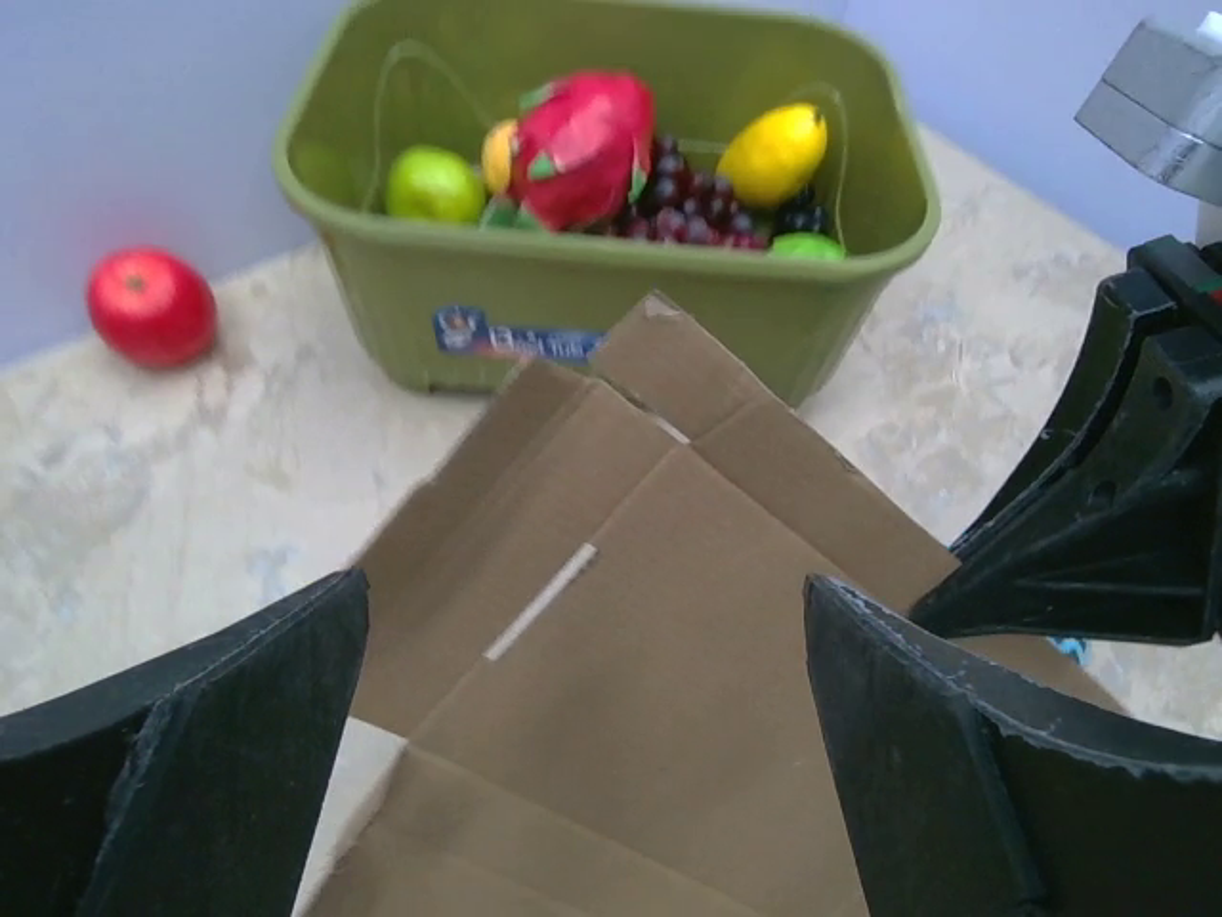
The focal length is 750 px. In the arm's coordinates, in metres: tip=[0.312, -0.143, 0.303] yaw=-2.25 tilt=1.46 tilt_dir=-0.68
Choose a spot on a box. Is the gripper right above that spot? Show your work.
Box: pixel (587, 658)
Spot straight below the gripper: (578, 750)
Error right in the picture ~ 0.002 m
Error up in the picture ~ 0.020 m
Picture right, in the arm's axes = (cos(yaw), sin(yaw)) = (cos(-2.25), sin(-2.25)) = (-0.628, -0.778)
Picture up, in the arm's axes = (-sin(yaw), cos(yaw)) = (0.778, -0.628)
Move = error right * picture right + error up * picture up = 0.002 * (-0.628, -0.778) + 0.020 * (0.778, -0.628) = (0.014, -0.014) m
Target = tip + move = (0.312, -0.143) + (0.014, -0.014) = (0.326, -0.157) m
Distance to move = sqrt(0.014**2 + (-0.014)**2) = 0.01980 m
Lined up (within 0.02 m)? 0.01980 < 0.02, so yes
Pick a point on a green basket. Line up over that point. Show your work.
Green basket: pixel (447, 300)
Spot straight below the gripper: (578, 750)
Error right in the picture ~ -0.084 m
Error up in the picture ~ 0.260 m
Picture right, in the arm's axes = (cos(yaw), sin(yaw)) = (cos(-2.25), sin(-2.25)) = (-0.628, -0.778)
Picture up, in the arm's axes = (-sin(yaw), cos(yaw)) = (0.778, -0.628)
Move = error right * picture right + error up * picture up = -0.084 * (-0.628, -0.778) + 0.260 * (0.778, -0.628) = (0.255, -0.098) m
Target = tip + move = (0.312, -0.143) + (0.255, -0.098) = (0.567, -0.241) m
Distance to move = sqrt(0.255**2 + (-0.098)**2) = 0.273 m
Lined up before the move (within 0.02 m)? 0.273 >= 0.02, so no
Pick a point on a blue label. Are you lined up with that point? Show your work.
Blue label: pixel (464, 333)
Spot straight below the gripper: (578, 750)
Error right in the picture ~ -0.077 m
Error up in the picture ~ 0.261 m
Picture right, in the arm's axes = (cos(yaw), sin(yaw)) = (cos(-2.25), sin(-2.25)) = (-0.628, -0.778)
Picture up, in the arm's axes = (-sin(yaw), cos(yaw)) = (0.778, -0.628)
Move = error right * picture right + error up * picture up = -0.077 * (-0.628, -0.778) + 0.261 * (0.778, -0.628) = (0.251, -0.104) m
Target = tip + move = (0.312, -0.143) + (0.251, -0.104) = (0.563, -0.247) m
Distance to move = sqrt(0.251**2 + (-0.104)**2) = 0.272 m
Lined up (within 0.02 m)? 0.272 >= 0.02, so no
